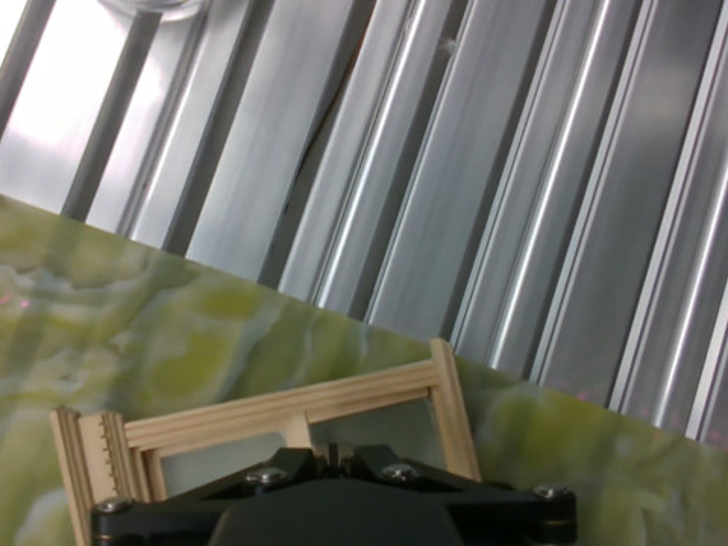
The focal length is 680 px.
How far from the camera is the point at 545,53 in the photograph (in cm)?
30.6

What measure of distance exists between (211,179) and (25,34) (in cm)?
9.1

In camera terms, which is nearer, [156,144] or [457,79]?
[156,144]

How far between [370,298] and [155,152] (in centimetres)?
10.6

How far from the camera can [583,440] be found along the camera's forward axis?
0.300m

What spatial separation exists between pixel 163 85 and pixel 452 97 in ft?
0.399

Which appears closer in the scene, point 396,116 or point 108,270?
point 108,270

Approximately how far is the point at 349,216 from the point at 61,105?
122 mm

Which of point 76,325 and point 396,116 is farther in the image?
point 396,116

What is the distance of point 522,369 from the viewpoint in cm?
29.8

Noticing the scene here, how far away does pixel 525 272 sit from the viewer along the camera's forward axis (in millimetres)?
300

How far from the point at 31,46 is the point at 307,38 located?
0.358 ft

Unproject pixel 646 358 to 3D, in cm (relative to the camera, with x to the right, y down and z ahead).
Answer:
(12.6, 3.8, 30.9)

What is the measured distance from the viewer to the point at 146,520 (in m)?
0.107

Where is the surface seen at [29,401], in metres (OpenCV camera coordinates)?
(-0.127, 0.049, 0.258)

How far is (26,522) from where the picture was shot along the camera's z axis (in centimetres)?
25.7

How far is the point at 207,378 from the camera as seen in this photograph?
0.271 m

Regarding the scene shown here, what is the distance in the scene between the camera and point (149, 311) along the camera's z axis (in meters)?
0.268

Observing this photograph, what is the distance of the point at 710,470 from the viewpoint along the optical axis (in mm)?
311

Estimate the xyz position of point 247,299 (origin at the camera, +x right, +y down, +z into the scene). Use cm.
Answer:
(-4.7, 1.1, 27.5)

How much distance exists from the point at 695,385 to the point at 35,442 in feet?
0.914
